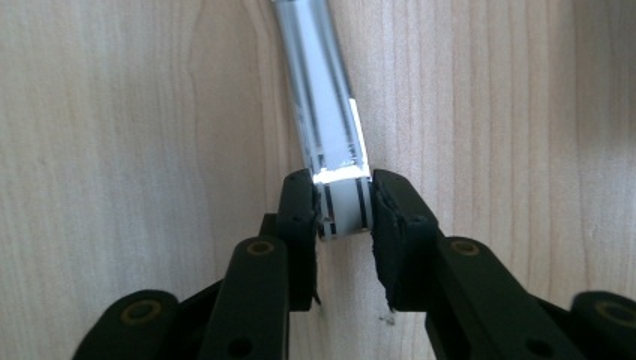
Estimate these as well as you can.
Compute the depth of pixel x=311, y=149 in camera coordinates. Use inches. The photo places pixel x=311, y=149 at a depth of 3.4 inches.
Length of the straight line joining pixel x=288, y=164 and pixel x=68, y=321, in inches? Going straight from pixel x=288, y=164 to pixel x=68, y=321 covers 3.8 inches.
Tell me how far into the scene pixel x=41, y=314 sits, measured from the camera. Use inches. From where the picture was taken, pixel x=41, y=314 is about 4.5 inches away.
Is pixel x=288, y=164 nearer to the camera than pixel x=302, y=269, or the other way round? Out of pixel x=302, y=269 and pixel x=288, y=164, closest to the camera is pixel x=302, y=269.
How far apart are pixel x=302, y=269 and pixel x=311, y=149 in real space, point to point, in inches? distance from pixel x=302, y=269 to pixel x=311, y=149 is roughly 1.2 inches
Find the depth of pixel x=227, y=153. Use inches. Measured from the camera, pixel x=227, y=153 is 4.3 inches away.
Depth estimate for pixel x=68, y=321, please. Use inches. Relative to the camera, pixel x=68, y=321 sits at a depth of 4.5 inches.
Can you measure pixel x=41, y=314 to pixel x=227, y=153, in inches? The 3D distance between pixel x=41, y=314 and pixel x=227, y=153 comes to 3.4 inches.
